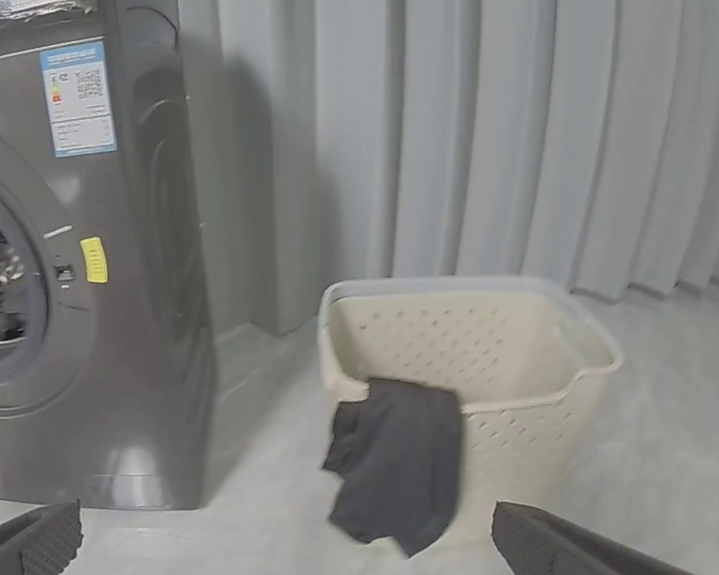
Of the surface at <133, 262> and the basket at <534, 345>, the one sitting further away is the basket at <534, 345>.
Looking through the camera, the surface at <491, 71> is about 100 cm away.
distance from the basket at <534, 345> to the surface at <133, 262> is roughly 63 cm
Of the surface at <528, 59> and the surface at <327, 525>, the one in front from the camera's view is the surface at <327, 525>.
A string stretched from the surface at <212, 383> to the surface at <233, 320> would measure 30 cm.
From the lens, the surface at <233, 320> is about 115 cm away.
